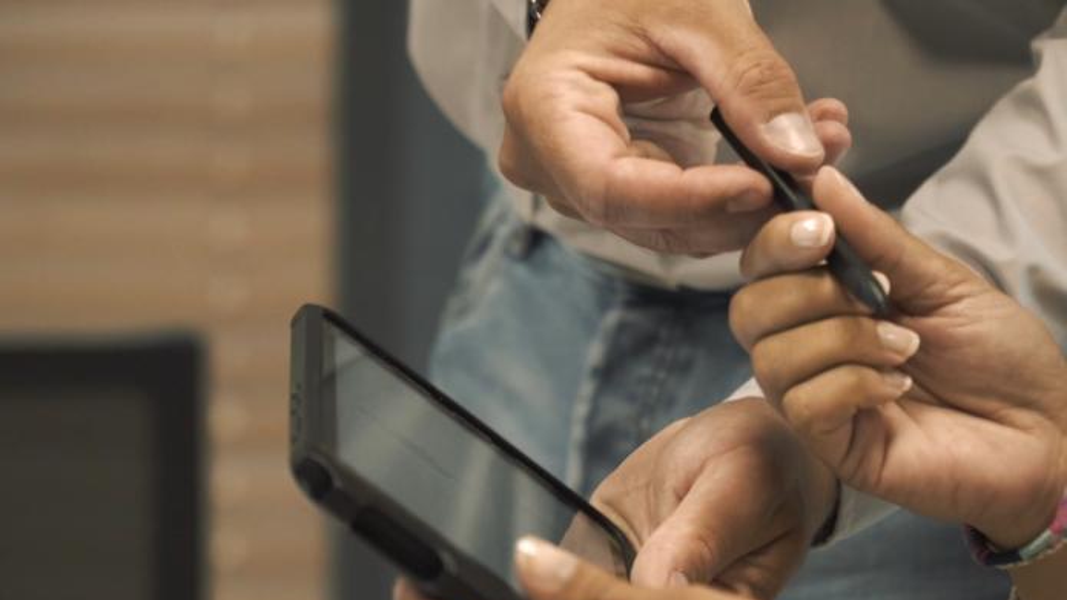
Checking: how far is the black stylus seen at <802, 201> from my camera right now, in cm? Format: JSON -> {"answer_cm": 114.8}
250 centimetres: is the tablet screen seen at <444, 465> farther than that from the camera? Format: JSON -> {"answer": false}
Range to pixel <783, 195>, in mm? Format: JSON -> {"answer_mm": 1155}
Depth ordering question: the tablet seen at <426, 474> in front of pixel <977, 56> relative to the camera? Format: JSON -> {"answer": true}
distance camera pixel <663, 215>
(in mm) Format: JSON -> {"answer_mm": 1168}
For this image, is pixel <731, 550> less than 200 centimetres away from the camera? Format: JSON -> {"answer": true}
